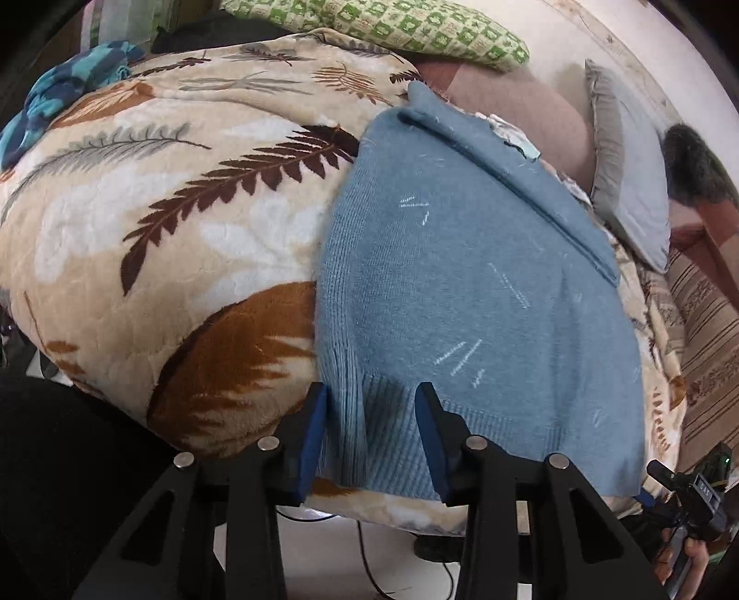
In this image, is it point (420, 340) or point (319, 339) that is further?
point (420, 340)

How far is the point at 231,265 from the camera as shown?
13.4 cm

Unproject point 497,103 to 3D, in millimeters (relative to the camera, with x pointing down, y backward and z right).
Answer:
(-499, -466, 300)

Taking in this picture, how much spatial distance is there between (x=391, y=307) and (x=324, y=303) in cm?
3.9

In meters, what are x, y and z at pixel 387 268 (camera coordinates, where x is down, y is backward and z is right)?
(-0.028, -0.162, 0.011)

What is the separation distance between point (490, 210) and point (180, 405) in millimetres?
296

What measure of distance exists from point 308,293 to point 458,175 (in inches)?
8.84

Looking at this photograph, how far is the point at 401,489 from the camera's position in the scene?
0.404ft

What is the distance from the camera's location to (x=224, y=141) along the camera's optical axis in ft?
0.56

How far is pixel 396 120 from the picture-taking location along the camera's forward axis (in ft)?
0.96

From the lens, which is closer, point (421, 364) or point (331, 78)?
point (421, 364)

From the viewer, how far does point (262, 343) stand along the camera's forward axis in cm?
12.6

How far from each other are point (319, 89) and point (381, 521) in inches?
17.53

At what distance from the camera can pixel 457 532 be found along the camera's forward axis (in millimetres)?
144

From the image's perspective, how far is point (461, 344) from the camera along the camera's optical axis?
0.530 ft

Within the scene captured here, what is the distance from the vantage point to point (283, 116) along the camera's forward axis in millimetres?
208

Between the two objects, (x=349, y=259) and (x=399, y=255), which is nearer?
(x=349, y=259)

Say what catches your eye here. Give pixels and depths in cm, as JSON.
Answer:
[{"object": "leafy blanket", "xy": [161, 240], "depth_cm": 12.3}, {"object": "soft blue knitted sweater", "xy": [462, 286], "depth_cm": 18.3}]
